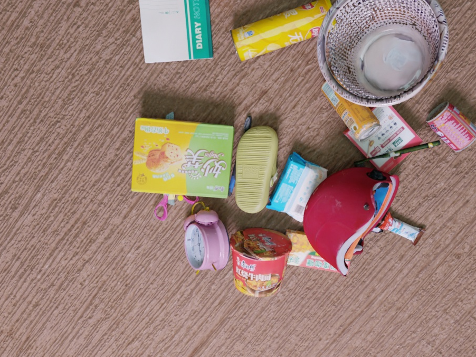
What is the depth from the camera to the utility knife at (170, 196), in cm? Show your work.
Edge pixels: (169, 112), (171, 205)
True span parallel to the image plane ≈ 20.8 cm
Span in the image = √((171 - 169)² + (205 - 112)²) = 93 px
Focal length ≈ 480 px
Distance from the camera = focal length · true span / span in the image = 480 · 20.8 / 93 = 107.4 cm
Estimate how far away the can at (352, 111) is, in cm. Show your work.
Edge pixels: (325, 82), (365, 139)
True span parallel to the image plane ≈ 14.4 cm
Span in the image = √((365 - 325)² + (139 - 82)²) = 70 px
Distance from the camera = focal length · true span / span in the image = 480 · 14.4 / 70 = 98.7 cm
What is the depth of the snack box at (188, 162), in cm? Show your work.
Edge pixels: (132, 154), (232, 161)
True span parallel to the image plane ≈ 21.5 cm
Span in the image = √((232 - 132)² + (161 - 154)²) = 100 px
Distance from the camera = focal length · true span / span in the image = 480 · 21.5 / 100 = 103.2 cm
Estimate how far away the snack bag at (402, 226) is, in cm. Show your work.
Edge pixels: (381, 220), (420, 238)
True span parallel to the image plane ≈ 9.6 cm
Span in the image = √((420 - 381)² + (238 - 220)²) = 43 px
Distance from the camera = focal length · true span / span in the image = 480 · 9.6 / 43 = 107.2 cm
